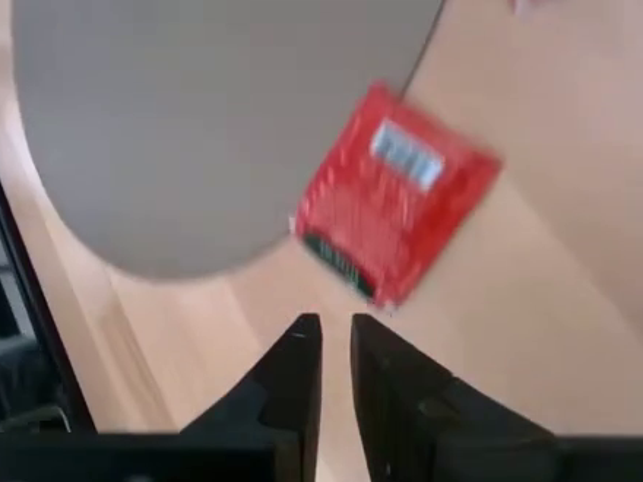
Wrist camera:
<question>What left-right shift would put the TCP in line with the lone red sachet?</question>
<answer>Approximately 1.2 inches right.</answer>
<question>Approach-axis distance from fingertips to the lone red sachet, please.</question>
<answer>3.7 inches along the approach axis.</answer>
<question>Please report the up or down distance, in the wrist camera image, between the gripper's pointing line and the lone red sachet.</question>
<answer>You need 0.6 inches up.</answer>
